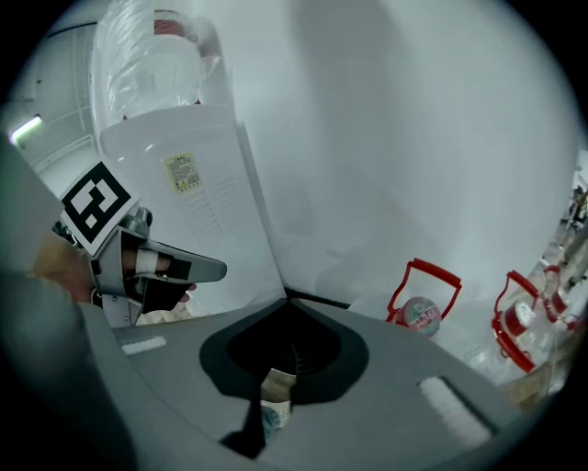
Distance of pixel (305, 106) from the lens? Tell me briefly.
21.8 cm, roughly.

How far away does pixel (366, 121) sit from the point where this was shot? Tell me briefly.
About 19.6 cm from the camera.

Depth reading at pixel (378, 269)? Tell me briefly.
I'd say 37.5 cm.

For pixel (234, 261) and pixel (367, 185), which is farther from the camera? Tell me briefly.
The farther one is pixel (234, 261).

